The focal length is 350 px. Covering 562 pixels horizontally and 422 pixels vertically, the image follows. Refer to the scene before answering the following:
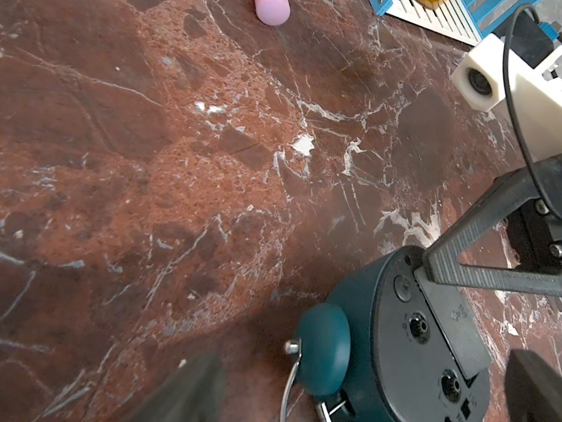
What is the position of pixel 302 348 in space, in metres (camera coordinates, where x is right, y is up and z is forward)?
(0.011, -0.057, 0.167)

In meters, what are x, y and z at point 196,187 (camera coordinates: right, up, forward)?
(-0.041, 0.013, 0.199)

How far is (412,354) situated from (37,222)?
162mm

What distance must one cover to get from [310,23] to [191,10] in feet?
0.361

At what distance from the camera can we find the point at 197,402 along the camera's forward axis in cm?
9.4

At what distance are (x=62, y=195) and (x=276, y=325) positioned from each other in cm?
10.8

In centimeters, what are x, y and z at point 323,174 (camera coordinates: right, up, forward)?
(3.1, 2.4, 24.7)

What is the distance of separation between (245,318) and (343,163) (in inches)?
5.04

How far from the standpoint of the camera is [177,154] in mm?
200

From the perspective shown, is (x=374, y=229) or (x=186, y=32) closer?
(x=186, y=32)

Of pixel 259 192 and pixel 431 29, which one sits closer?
pixel 259 192

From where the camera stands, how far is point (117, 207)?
178mm

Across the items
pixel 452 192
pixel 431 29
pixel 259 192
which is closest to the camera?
pixel 259 192

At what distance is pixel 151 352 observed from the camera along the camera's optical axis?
164 mm

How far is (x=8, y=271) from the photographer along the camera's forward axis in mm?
154

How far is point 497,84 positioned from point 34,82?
22.3 cm

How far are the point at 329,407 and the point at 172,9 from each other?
23.1cm

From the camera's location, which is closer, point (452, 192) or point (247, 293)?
point (247, 293)

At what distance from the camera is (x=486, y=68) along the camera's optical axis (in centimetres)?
16.7

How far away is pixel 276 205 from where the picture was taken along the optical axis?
0.219m

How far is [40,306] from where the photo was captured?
0.505 ft

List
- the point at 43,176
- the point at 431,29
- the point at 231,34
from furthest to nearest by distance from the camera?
the point at 431,29 > the point at 231,34 > the point at 43,176

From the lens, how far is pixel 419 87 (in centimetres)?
37.7
